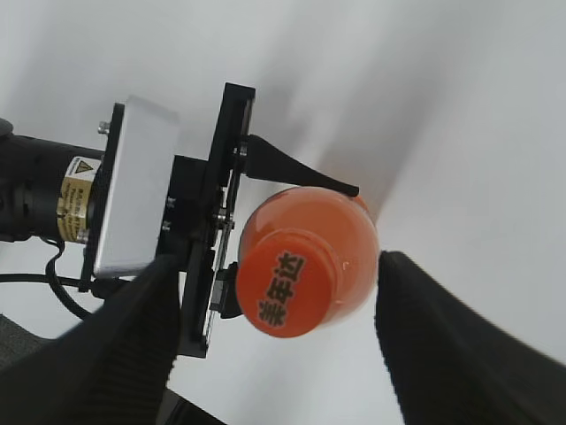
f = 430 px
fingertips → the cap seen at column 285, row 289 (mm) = 5
